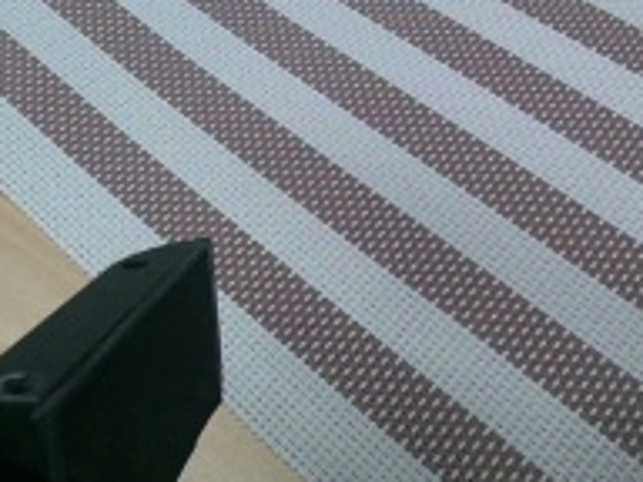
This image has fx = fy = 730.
Guess how far point (473,413) is from the lens. Tell me briefly.
The camera is 12.3 cm from point (473,413).
Find the distance between point (373,48) and the camera. Tell me briefly.
Depth: 16.5 cm.
Estimate the distance between the camera and point (1,343). Tell me briefly.
Roughly 14.9 cm from the viewpoint.
From the camera's point of view, is point (249,219) or point (118,78) farther away? Tell me briefly.
I think point (118,78).
